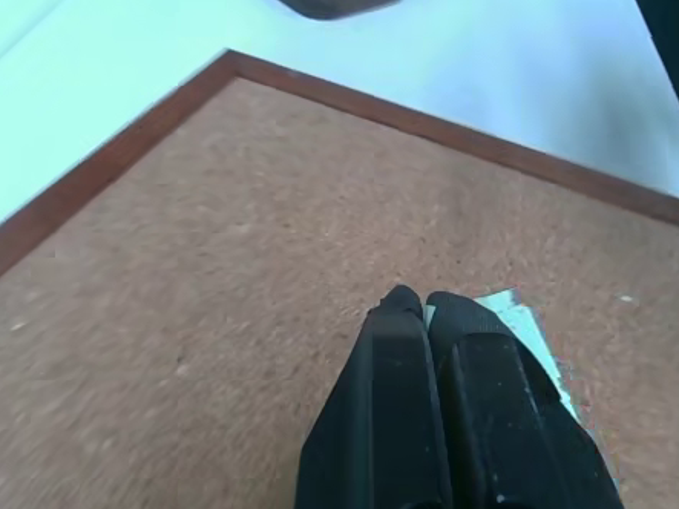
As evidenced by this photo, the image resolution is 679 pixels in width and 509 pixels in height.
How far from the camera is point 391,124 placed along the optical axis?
0.301 meters

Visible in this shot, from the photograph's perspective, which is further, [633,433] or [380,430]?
[633,433]

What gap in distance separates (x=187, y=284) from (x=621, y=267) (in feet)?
0.571

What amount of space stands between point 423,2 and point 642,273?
10.54 inches

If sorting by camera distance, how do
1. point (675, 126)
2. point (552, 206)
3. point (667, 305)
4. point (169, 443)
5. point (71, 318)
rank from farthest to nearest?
point (675, 126) → point (552, 206) → point (667, 305) → point (71, 318) → point (169, 443)

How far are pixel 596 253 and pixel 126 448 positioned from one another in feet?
0.636

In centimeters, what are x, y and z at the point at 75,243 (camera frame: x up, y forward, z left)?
(0.4, 23.6, 10.0)

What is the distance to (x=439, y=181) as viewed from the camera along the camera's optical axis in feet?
0.902

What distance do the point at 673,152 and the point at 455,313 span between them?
0.953 feet

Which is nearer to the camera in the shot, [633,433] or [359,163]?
[633,433]

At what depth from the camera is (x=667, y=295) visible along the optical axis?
0.773 feet

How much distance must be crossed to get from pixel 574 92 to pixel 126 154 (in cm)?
25.2

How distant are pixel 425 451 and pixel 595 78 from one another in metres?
0.365

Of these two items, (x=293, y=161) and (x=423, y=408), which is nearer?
(x=423, y=408)

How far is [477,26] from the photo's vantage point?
40.3 cm

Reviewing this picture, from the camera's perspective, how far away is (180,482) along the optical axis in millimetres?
174

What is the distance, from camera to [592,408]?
198 mm

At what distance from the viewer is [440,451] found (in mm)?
61

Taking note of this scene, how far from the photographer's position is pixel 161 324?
0.212 m

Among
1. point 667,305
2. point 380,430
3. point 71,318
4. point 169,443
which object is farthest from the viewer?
point 667,305

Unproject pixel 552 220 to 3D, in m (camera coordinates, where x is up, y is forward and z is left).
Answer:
(0.015, 0.263, -0.094)

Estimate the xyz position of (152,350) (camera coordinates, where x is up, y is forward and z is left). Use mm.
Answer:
(-32, 205, 62)

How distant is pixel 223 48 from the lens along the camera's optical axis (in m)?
0.366
